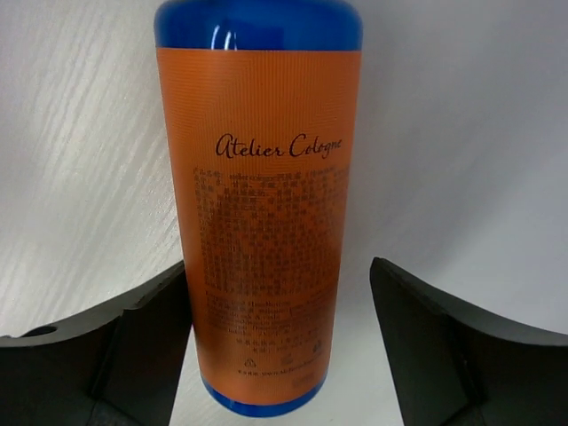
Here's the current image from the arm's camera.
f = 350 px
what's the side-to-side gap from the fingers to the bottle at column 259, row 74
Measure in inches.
Left by 0.2 in.
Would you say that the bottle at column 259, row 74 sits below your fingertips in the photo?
No.
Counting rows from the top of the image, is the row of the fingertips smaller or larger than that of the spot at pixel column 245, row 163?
Larger.
